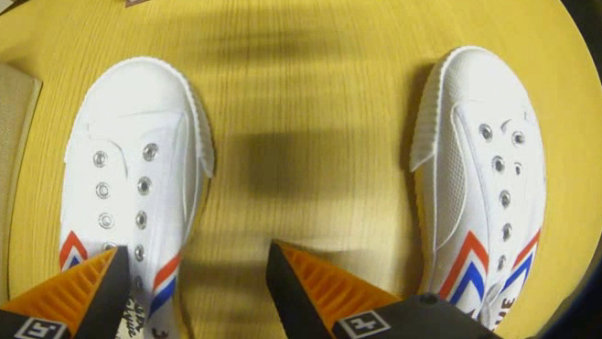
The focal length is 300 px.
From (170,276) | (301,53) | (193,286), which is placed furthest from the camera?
(301,53)

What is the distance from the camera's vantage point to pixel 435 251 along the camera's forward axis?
0.441 feet

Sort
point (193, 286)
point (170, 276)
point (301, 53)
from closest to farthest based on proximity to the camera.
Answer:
point (170, 276) → point (193, 286) → point (301, 53)

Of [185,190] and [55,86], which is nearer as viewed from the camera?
[185,190]

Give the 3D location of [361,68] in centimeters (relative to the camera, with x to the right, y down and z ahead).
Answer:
(4.4, -7.3, 18.5)

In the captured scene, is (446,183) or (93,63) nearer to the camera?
(446,183)

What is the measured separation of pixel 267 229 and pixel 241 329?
77mm

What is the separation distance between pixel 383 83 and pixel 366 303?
0.145 metres

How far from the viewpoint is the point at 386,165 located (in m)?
0.175

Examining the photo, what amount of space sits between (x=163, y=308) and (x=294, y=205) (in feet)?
0.312

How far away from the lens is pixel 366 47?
189mm

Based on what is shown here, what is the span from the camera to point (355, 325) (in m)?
0.082

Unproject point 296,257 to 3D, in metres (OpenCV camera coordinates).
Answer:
(0.000, 0.049, 0.141)

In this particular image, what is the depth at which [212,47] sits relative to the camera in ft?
0.620

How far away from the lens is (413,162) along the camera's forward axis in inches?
6.01

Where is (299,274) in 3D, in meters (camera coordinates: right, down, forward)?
(0.002, 0.053, 0.127)

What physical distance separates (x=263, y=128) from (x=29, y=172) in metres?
0.200

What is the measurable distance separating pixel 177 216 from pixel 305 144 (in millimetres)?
88

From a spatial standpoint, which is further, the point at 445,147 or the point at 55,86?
the point at 55,86

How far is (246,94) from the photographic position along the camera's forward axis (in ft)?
0.600

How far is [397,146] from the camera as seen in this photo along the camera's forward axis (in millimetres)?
177

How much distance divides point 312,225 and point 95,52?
0.230m

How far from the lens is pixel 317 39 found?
0.622 ft
